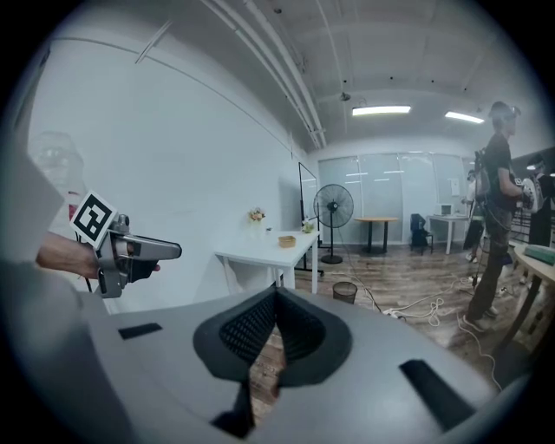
<question>What's the depth to the surface at (x=333, y=139)? Round it.</question>
<answer>3.2 m</answer>
<question>From this vantage point, how far off is the surface at (x=310, y=189)? Round it.</question>
<answer>2.4 m</answer>
<question>How far does the surface at (x=237, y=270) lie from the point of view of this shot? Round it.</question>
<answer>1.1 m</answer>
<question>How far is the surface at (x=310, y=189) to the surface at (x=304, y=131)? Round it.</question>
<answer>2.2 m</answer>
<question>Estimate the distance from the camera to the surface at (x=307, y=222). Round it.</question>
<answer>1.4 m</answer>
